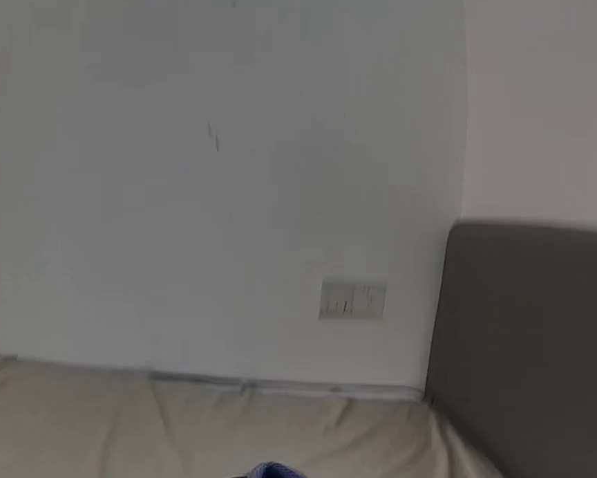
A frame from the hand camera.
depth of the point at (455, 136)
1.033 m

Calculate the distance from the point at (1, 386) to the point at (191, 258).
0.618 m

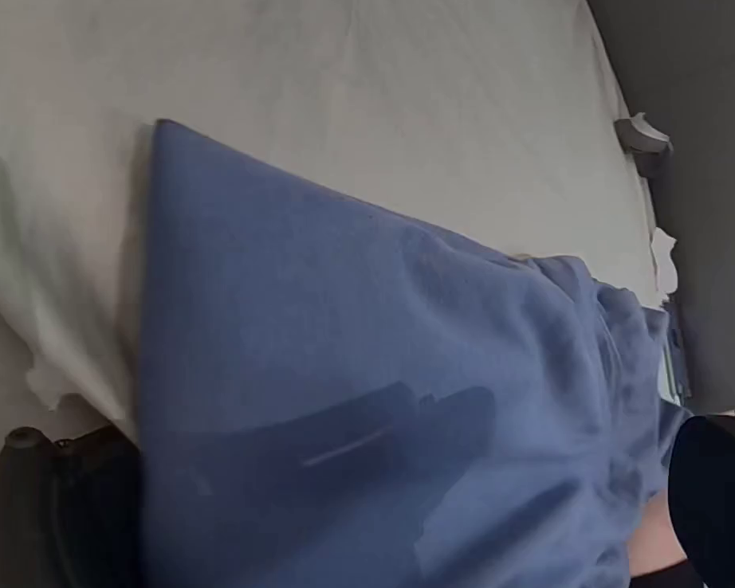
depth of the point at (729, 165)
0.707 m

Calculate the distance from the point at (551, 215) to the point at (577, 115).
0.236 m

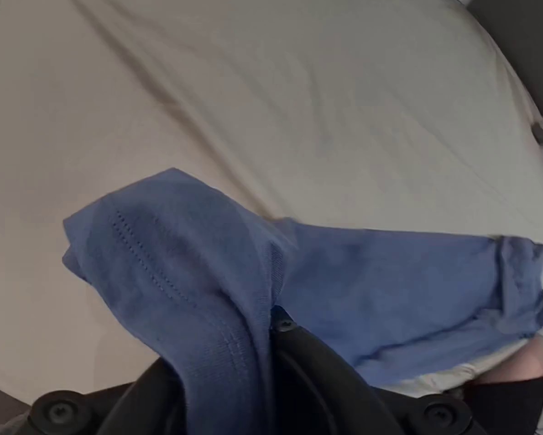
depth of the point at (66, 331)
0.173 m

Calculate the distance from the point at (66, 331) to the point at (206, 68).
0.322 m

